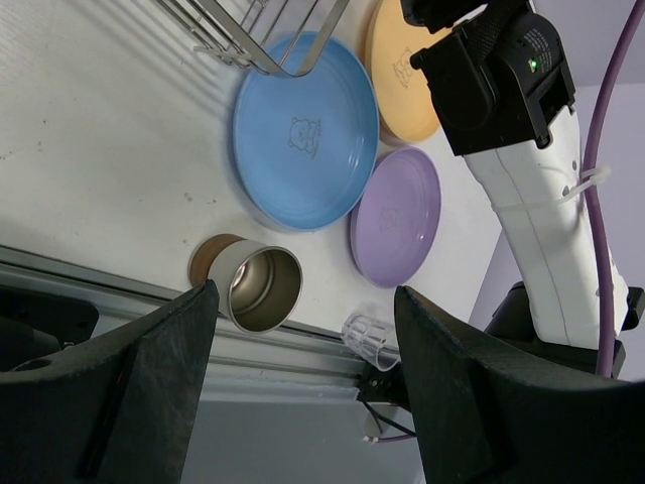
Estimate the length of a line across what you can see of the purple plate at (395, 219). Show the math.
Physical size ≈ 19.6 cm
Edges: (366, 278), (429, 158)
Apparent size = √((429 - 366)² + (278 - 158)²) = 136 px
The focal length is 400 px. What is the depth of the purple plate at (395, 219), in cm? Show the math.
Depth = focal length × physical size / apparent size = 400 × 19.6 / 136 = 57.6 cm
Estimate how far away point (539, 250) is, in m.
0.28
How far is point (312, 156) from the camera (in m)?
0.44
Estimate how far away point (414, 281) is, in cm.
66.6
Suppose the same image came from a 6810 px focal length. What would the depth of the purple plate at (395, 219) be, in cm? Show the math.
Depth = focal length × physical size / apparent size = 6810 × 19.6 / 136 = 981.4 cm
